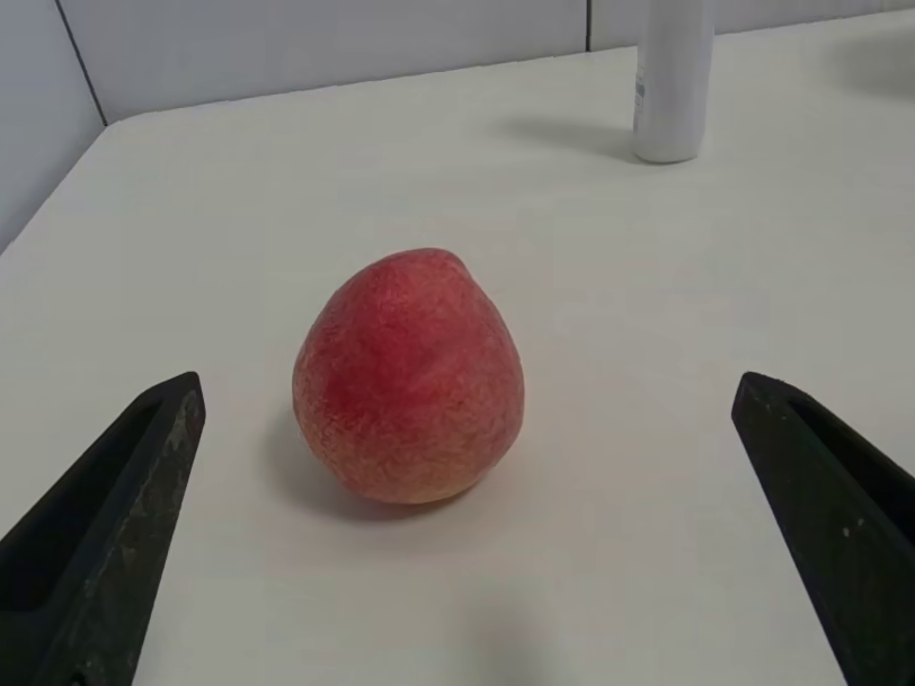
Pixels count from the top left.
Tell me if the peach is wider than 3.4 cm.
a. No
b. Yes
b
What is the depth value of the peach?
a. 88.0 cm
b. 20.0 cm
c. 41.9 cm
b
